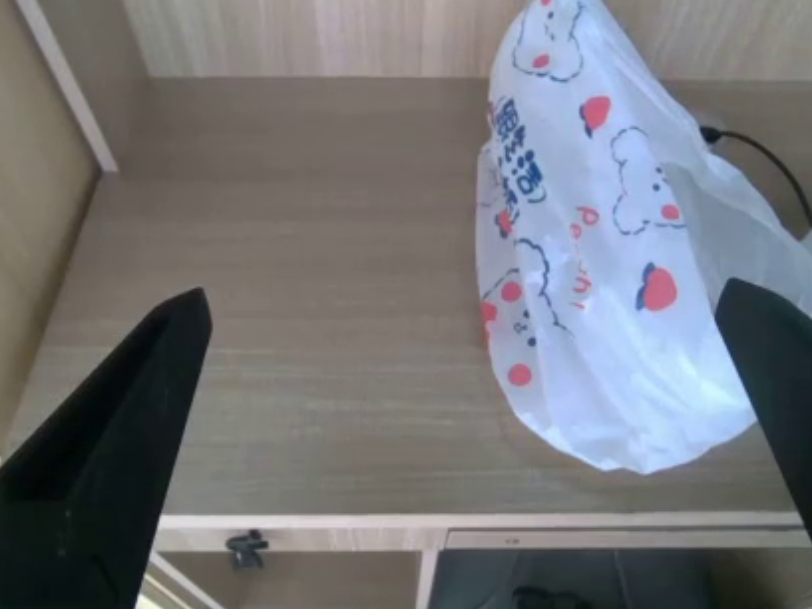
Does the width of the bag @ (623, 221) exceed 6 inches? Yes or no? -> Yes
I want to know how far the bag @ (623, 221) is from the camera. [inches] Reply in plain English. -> The range from the camera to the bag @ (623, 221) is 16.1 inches.
